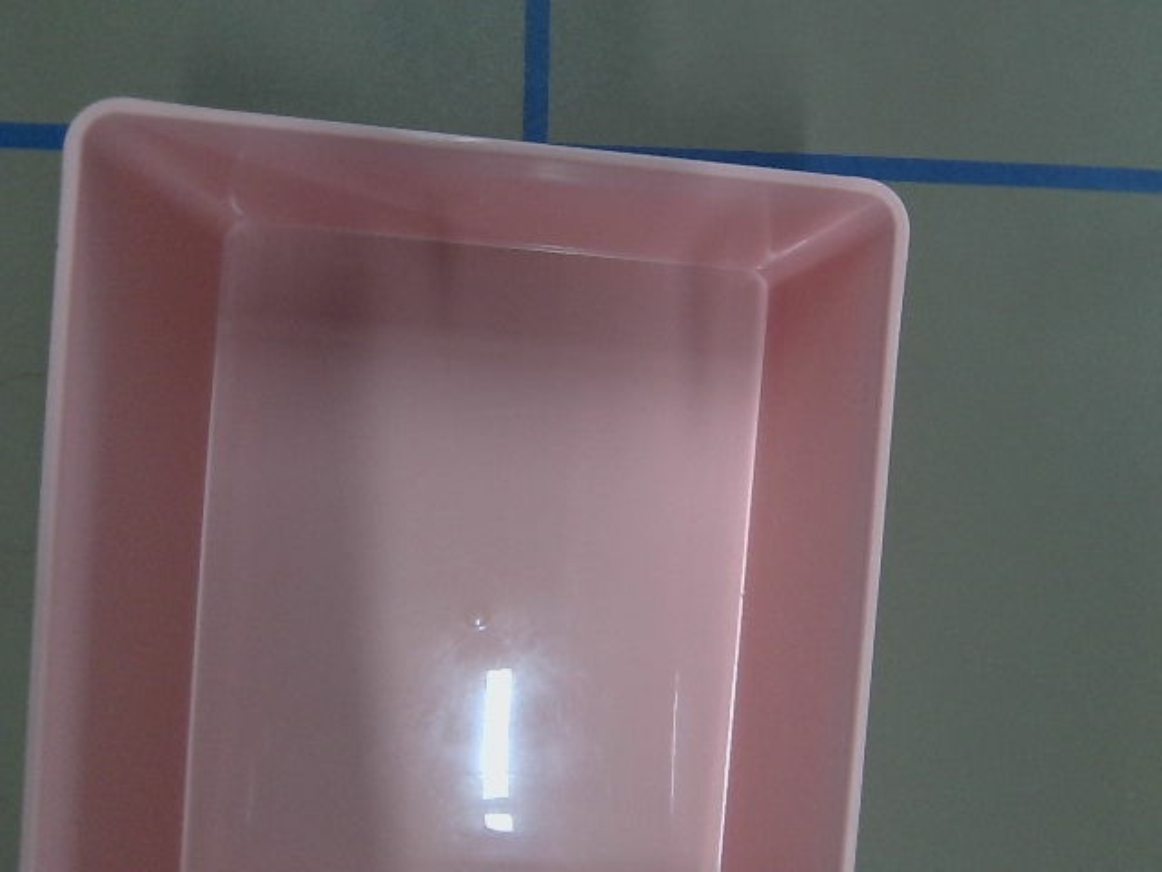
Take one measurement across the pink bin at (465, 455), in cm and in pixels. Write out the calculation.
True size ≈ 24.6 cm
Edges: (44, 483), (879, 541)
Size in the image = √((879 - 44)² + (541 - 483)²) = 837 px
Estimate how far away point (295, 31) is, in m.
0.338
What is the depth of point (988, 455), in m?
0.368
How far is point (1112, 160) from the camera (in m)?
0.368
